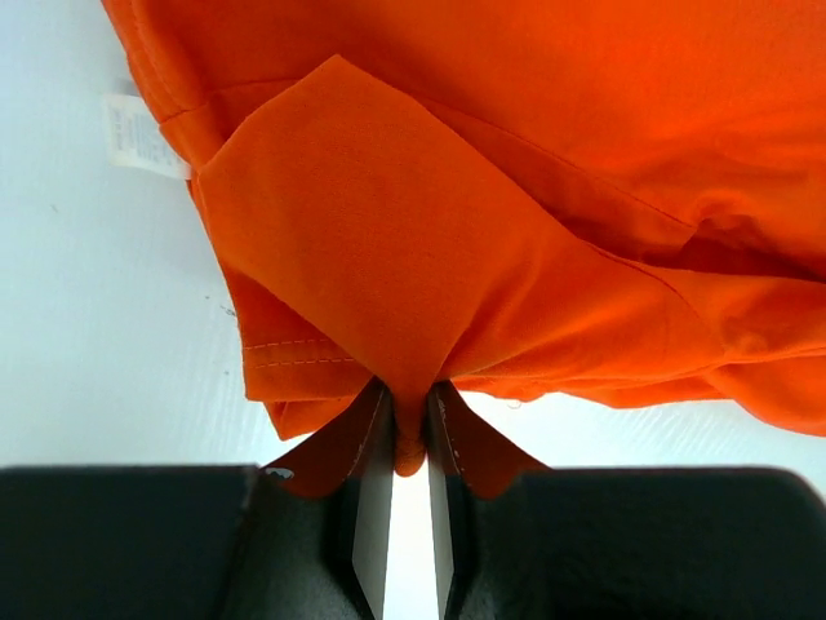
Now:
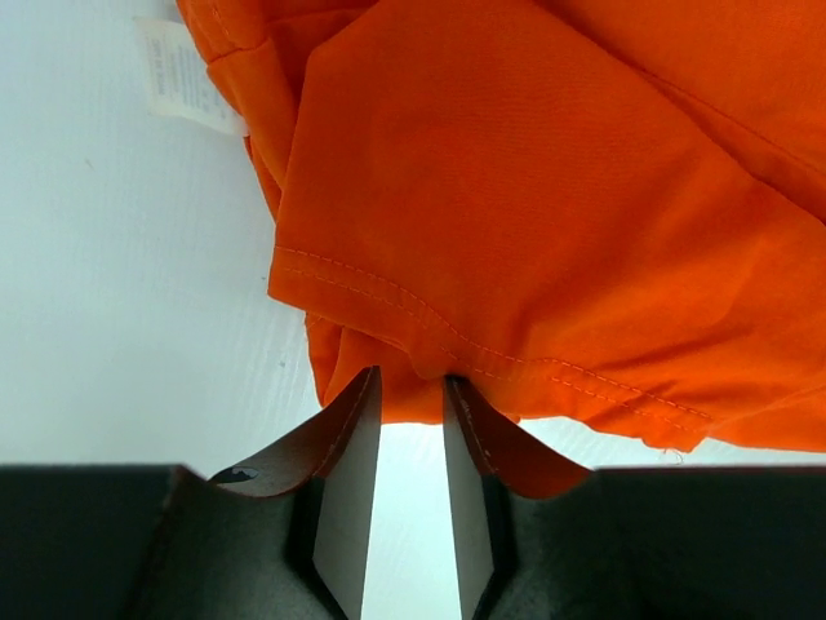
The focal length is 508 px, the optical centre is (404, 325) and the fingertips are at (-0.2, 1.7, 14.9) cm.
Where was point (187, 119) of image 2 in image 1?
[140, 168]
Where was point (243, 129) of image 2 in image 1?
[186, 173]
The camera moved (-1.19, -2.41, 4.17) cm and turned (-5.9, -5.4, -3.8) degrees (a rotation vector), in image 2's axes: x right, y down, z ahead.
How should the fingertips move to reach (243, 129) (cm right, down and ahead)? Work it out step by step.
In image 1: (186, 173)
Lens distortion: small
Without the rotation = (186, 173) rotated by (5.9, 5.4, 3.8) degrees = (246, 108)
Shift in y = 108 − 129 = -21 px
Pixels from centre = 108 − 325 = -217 px
Depth = (focal length × move down − pixels from centre × move ahead) ÷ shift = (508 × (-2.41) − (-217) × 4.17) ÷ (-21) = (-1224.28 − (-904.89)) ÷ (-21) = -319.39 ÷ (-21) = 15.2 cm
Right of the camera = (x − centre x) × depth ÷ focal length = (243 − 404) × 15.2 ÷ 508 = -4.8 cm
Down from the camera = (y − centre y) × depth ÷ focal length = (129 − 325) × 15.2 ÷ 508 = -5.9 cm
From the fingertips = (right, down, depth) − fingertips = (-4.8, -5.9, 15.2) − (-0.2, 1.7, 14.9) = (-4.6, -7.6, 0.3) cm
Between the fingers? no
